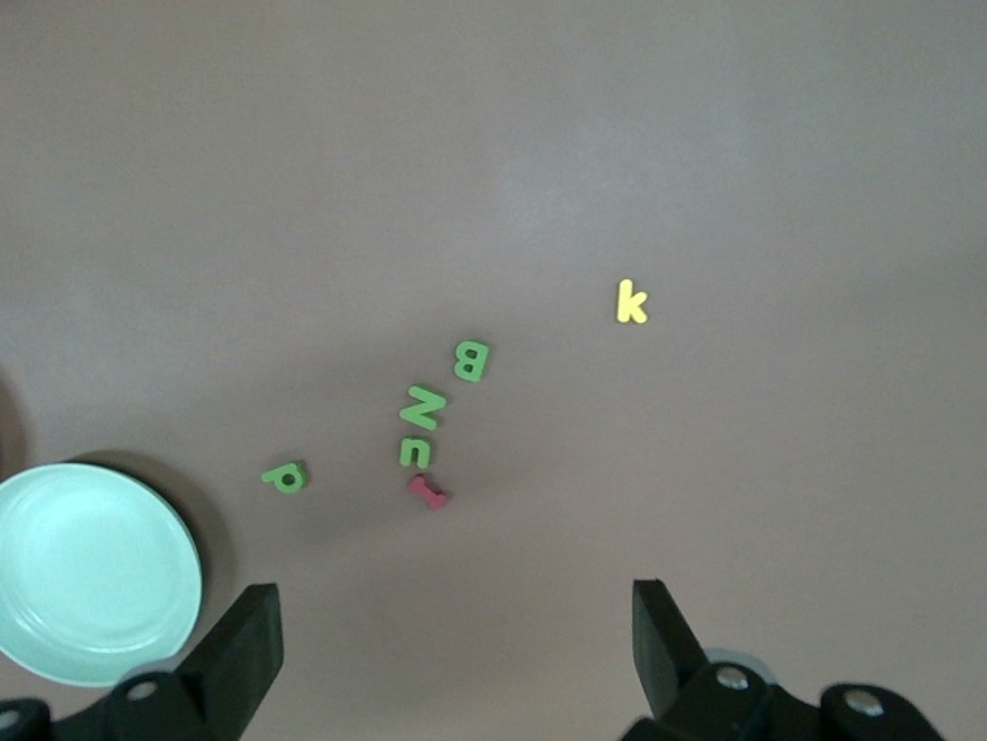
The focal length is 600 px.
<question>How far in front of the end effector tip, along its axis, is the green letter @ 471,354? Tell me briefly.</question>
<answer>Looking down the gripper's axis, the fingertips are behind the green letter @ 471,354 by 328 millimetres.</answer>
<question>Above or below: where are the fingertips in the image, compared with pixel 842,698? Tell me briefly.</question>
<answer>In the image, the fingertips are above pixel 842,698.</answer>
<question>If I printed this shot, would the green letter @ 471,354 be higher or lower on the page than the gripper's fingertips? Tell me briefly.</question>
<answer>The green letter @ 471,354 is higher in the shot.</answer>
